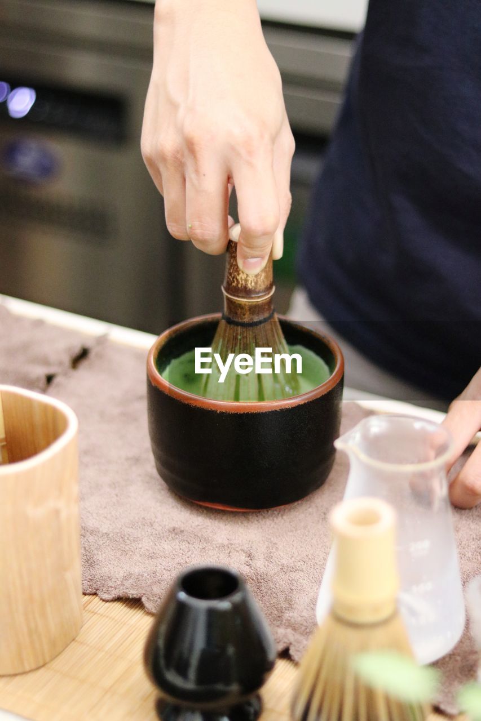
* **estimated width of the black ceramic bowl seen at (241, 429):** 11.5 cm
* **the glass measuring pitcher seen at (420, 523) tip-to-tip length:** 12.3 cm
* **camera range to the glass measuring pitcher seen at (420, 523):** 61.5 cm
